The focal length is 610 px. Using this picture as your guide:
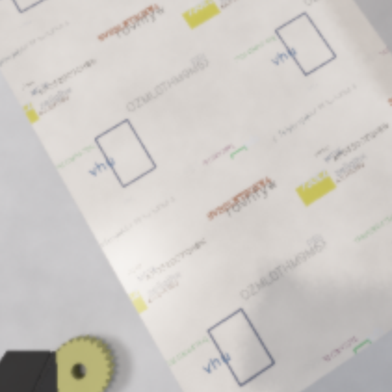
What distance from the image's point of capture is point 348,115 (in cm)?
36.3

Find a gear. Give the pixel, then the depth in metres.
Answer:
[93, 363], 0.345 metres

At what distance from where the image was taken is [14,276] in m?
0.365

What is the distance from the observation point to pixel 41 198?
0.368 metres

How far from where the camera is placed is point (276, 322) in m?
0.356

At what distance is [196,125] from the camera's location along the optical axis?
36.7 centimetres
